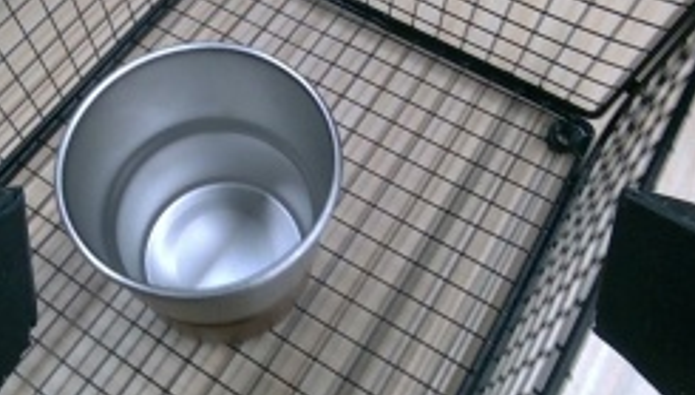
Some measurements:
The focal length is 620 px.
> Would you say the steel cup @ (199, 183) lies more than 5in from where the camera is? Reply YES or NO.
YES
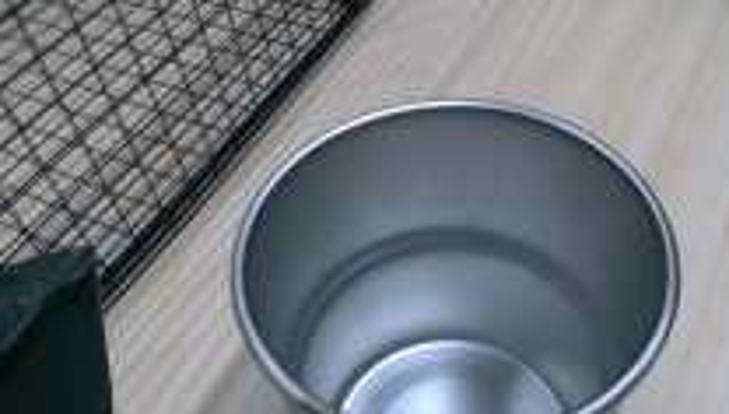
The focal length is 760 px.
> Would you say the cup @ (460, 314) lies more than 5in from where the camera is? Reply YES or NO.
YES
